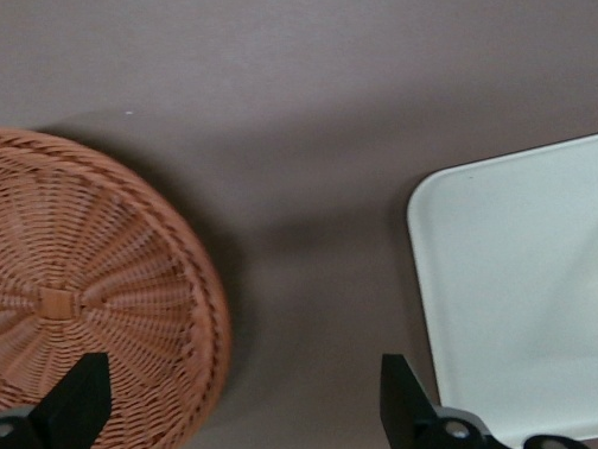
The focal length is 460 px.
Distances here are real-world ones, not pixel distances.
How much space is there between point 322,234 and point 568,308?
210 mm

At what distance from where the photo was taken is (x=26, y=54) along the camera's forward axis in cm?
32.3

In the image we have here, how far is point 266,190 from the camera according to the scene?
0.35 m

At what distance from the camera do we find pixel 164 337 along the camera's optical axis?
38.3 cm

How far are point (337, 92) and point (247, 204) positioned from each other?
109mm

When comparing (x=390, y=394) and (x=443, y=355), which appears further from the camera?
(x=443, y=355)

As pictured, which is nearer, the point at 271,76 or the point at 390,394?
the point at 390,394

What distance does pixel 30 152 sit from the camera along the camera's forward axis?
0.29 m

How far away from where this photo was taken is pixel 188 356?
1.245ft

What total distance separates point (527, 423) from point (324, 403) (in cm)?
18.0

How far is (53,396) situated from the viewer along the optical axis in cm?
11.8

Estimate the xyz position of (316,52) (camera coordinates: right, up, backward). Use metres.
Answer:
(0.012, 0.121, -0.322)

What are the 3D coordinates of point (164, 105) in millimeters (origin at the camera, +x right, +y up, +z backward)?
(-100, 88, -334)

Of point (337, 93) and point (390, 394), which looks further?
point (337, 93)

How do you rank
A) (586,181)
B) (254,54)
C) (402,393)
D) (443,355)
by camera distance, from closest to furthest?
(402,393)
(254,54)
(586,181)
(443,355)

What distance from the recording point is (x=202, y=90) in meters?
0.33

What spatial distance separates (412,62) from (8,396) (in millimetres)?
440

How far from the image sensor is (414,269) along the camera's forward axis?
1.225ft

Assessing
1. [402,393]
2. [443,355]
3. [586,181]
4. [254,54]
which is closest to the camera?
[402,393]

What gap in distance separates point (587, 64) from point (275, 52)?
217mm

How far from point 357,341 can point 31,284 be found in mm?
274

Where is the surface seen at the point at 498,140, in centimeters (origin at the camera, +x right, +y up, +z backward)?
(14.6, 6.2, -34.0)

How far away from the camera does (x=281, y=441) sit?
43.2 cm
